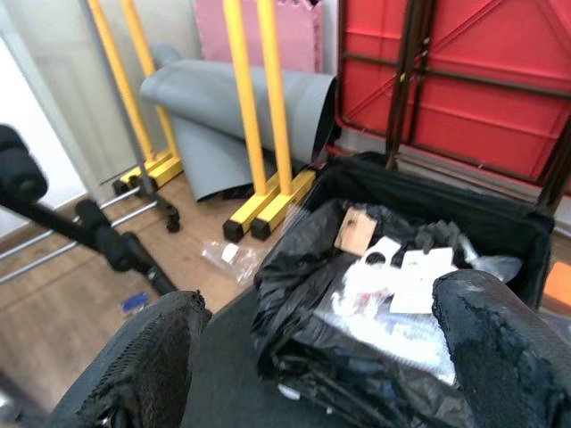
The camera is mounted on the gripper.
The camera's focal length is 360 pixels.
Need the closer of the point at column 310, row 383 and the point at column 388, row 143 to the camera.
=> point at column 310, row 383
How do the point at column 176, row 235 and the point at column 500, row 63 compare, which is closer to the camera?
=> point at column 500, row 63
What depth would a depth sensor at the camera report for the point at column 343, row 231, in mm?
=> 817
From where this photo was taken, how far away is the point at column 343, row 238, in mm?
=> 813
